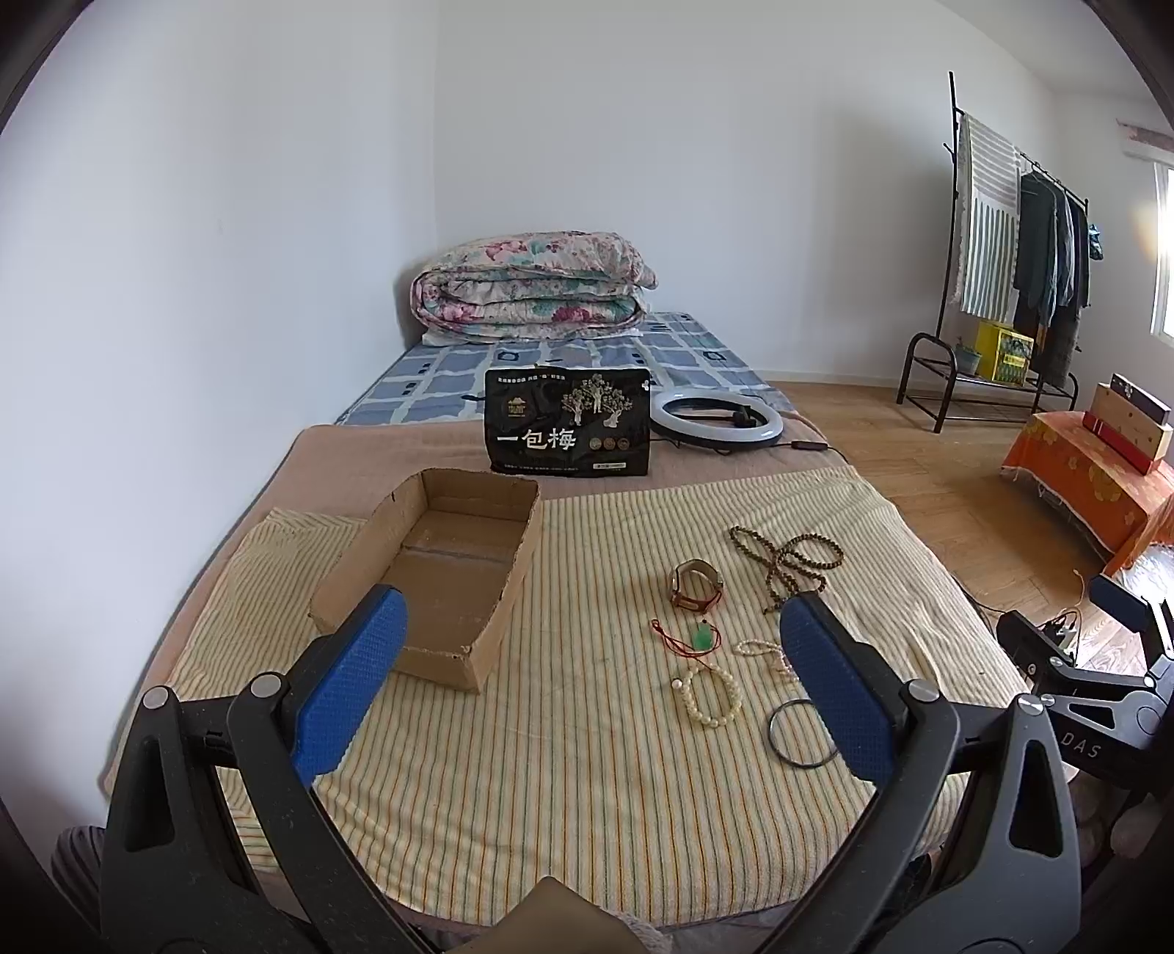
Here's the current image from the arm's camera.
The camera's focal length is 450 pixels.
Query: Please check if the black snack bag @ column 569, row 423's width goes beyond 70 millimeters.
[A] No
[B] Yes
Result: B
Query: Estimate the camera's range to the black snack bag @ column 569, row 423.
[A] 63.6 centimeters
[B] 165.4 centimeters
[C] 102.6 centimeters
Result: A
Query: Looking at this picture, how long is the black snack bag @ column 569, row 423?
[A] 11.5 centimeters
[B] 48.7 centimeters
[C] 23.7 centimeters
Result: C
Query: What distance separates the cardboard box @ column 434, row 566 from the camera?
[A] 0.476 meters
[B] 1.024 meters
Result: A
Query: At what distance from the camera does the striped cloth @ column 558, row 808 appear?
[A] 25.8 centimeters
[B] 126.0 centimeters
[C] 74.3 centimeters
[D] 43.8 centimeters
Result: A
